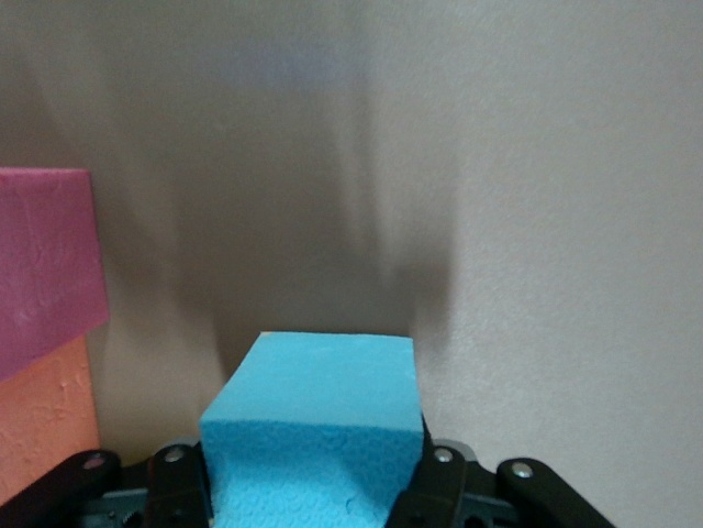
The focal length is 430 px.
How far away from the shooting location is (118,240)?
0.533ft

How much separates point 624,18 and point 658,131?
38mm

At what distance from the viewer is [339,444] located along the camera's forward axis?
0.354 feet

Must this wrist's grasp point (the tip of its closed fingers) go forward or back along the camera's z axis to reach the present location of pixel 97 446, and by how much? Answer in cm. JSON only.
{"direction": "forward", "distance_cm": 2.1}

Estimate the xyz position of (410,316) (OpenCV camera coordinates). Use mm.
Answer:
(21, 18, 164)

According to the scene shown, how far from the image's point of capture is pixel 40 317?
5.28 inches

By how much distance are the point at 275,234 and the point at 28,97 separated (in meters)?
0.100

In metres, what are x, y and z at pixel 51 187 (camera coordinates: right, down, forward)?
(-0.100, -0.027, 0.138)

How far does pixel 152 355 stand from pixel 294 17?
139 millimetres

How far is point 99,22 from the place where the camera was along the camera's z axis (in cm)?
14.4

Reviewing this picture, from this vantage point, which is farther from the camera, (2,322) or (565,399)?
(565,399)

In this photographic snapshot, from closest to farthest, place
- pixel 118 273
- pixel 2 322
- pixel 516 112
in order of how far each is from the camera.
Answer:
pixel 2 322 < pixel 516 112 < pixel 118 273

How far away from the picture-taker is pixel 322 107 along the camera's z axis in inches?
5.79

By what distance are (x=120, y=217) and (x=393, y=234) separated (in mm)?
103

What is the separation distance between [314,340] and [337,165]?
0.212ft

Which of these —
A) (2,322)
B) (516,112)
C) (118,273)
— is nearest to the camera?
(2,322)

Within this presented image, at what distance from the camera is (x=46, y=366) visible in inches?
5.94

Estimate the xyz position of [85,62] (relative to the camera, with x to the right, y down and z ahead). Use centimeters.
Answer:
(-9.4, -7.2, 14.7)

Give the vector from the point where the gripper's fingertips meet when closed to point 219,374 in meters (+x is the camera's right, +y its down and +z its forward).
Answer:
(-0.045, -0.019, 0.010)

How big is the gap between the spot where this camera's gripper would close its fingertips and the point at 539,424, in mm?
86

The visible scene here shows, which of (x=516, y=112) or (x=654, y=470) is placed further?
(x=654, y=470)

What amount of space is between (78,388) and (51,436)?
0.020m

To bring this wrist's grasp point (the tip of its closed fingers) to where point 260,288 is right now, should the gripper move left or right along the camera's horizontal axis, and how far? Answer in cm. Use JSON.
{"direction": "left", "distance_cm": 2.6}

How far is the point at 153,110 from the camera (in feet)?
0.492

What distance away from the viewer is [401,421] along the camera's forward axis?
11.0 cm

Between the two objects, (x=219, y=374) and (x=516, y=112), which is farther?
(x=219, y=374)

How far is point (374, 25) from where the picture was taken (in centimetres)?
14.0
